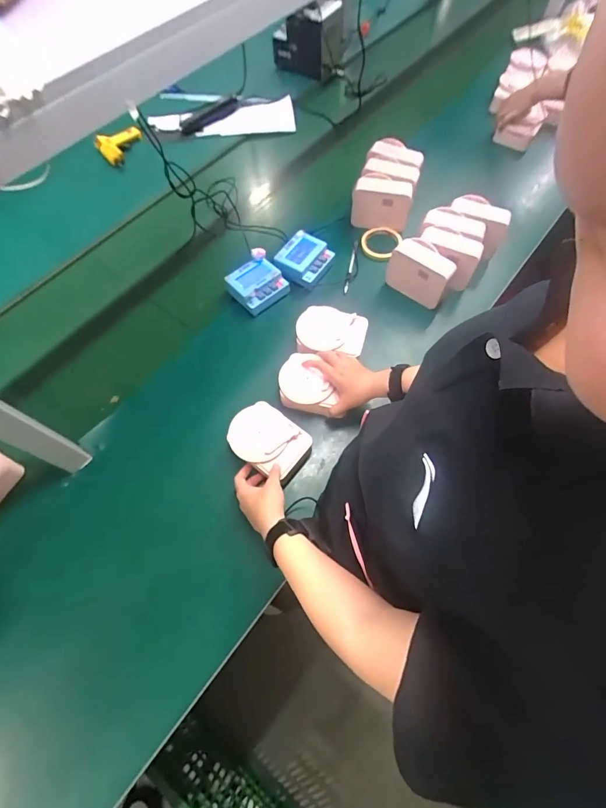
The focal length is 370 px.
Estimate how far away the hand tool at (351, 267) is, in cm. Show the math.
Edge pixels: (358, 241), (345, 295)
Real size across the view ≈ 12.6 cm
Size in pixels = √((358 - 345)² + (295 - 241)²) = 56 px
Distance = focal length · real size / size in pixels = 370 · 12.6 / 56 = 83.2 cm
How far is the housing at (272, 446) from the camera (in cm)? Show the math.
Edge pixels: (235, 415), (301, 468)
Real size across the view ≈ 14.6 cm
Size in pixels = √((301 - 235)² + (468 - 415)²) = 85 px
Distance = focal length · real size / size in pixels = 370 · 14.6 / 85 = 63.6 cm
